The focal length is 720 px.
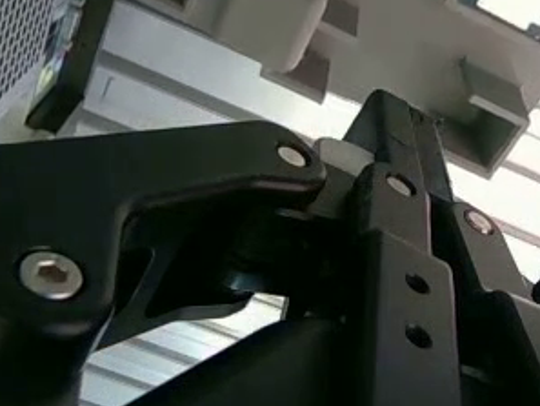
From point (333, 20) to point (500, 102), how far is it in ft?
0.294

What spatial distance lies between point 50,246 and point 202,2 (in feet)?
0.880

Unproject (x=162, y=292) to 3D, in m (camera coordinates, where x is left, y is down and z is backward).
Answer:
(0.015, 0.013, -0.107)

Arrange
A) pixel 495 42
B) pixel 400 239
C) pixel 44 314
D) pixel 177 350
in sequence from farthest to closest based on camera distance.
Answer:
pixel 177 350 > pixel 495 42 > pixel 400 239 > pixel 44 314

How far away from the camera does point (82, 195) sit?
0.086 metres

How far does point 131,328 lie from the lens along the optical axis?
101mm

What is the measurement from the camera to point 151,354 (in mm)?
503

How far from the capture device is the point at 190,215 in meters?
0.099

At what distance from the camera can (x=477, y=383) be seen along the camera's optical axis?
0.091 metres

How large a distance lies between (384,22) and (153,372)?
29.4 centimetres

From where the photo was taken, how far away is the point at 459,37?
0.352m

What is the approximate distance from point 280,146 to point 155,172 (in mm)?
28

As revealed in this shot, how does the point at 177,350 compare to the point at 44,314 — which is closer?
the point at 44,314

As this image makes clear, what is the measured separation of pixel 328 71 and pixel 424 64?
0.050 metres

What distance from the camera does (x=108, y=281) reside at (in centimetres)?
7.7

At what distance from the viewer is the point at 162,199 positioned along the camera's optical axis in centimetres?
9.2

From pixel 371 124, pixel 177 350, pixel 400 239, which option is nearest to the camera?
pixel 400 239

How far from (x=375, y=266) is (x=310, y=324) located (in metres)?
0.011

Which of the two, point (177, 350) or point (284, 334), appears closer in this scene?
point (284, 334)

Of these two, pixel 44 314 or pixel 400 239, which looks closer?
pixel 44 314

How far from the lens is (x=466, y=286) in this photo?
0.356 feet

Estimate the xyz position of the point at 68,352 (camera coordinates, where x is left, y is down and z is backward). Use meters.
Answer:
(0.019, 0.014, -0.072)

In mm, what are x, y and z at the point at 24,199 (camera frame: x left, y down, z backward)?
(27, 0, -82)
